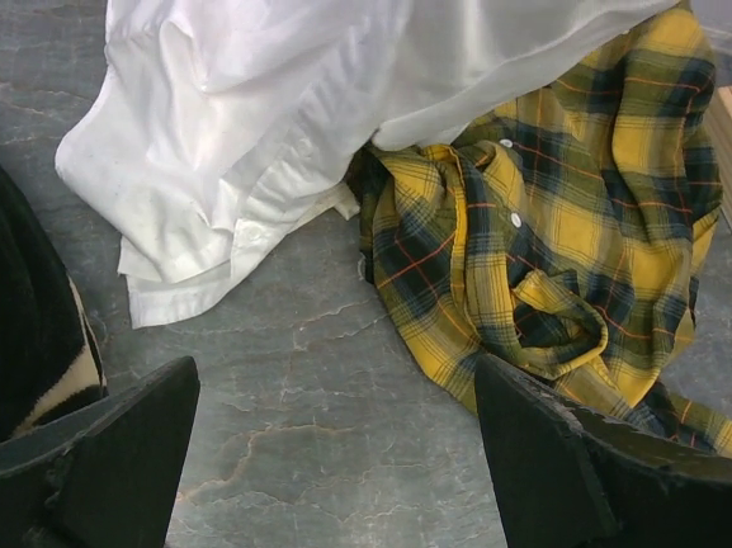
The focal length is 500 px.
In the picture, is the fabric at x=13, y=358 further left or further right than the plaid cloth at x=541, y=241?
=> left
To get to the plaid cloth at x=541, y=241, which way along the depth axis does the fabric at x=13, y=358 move, closer to the camera or farther from it?
=> farther
Using the plaid cloth at x=541, y=241 as the origin, is the fabric at x=13, y=358 up or down along the image's vertical axis?
=> down
